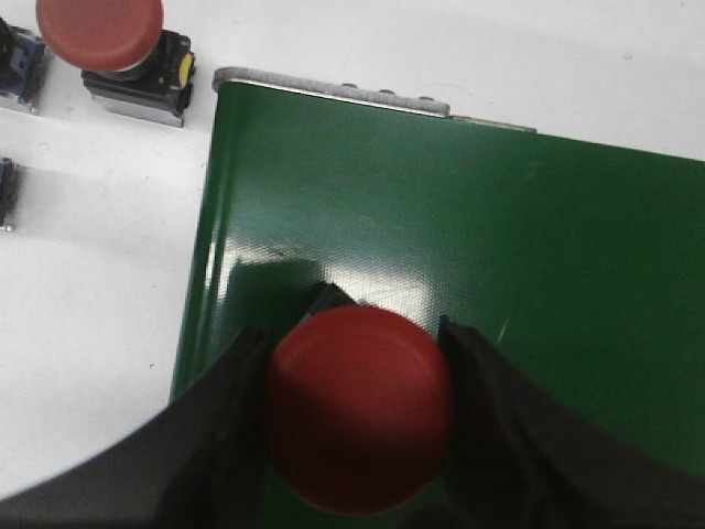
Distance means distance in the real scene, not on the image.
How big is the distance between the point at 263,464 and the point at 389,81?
0.196 meters

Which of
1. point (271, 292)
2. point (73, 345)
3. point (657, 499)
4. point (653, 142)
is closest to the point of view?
point (657, 499)

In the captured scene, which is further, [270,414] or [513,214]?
[513,214]

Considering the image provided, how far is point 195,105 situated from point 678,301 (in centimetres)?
21.2

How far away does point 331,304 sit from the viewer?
160 mm

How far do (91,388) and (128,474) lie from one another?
191 mm

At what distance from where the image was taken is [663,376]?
19.0 centimetres

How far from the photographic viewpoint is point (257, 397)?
0.107 metres

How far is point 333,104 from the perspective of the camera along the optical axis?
18.3 cm

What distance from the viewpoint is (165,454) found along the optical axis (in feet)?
0.233

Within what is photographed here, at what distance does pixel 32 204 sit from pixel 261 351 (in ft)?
0.582

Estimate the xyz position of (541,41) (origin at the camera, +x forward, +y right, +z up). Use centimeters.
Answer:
(27.2, 9.4, 9.9)

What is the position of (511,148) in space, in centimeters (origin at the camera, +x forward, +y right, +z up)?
(18.9, 5.5, 3.2)

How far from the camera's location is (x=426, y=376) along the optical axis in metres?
0.108

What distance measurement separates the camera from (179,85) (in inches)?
8.30

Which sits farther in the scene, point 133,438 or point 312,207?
point 312,207

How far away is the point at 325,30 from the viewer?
259 millimetres

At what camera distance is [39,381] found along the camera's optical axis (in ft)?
0.758

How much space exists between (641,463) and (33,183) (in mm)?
249

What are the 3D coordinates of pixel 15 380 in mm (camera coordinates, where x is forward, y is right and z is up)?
(230, -143, -59)

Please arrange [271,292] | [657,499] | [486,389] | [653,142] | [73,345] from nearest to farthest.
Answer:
1. [657,499]
2. [486,389]
3. [271,292]
4. [73,345]
5. [653,142]

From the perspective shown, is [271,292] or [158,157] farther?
[158,157]

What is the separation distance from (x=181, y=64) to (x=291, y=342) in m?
0.144
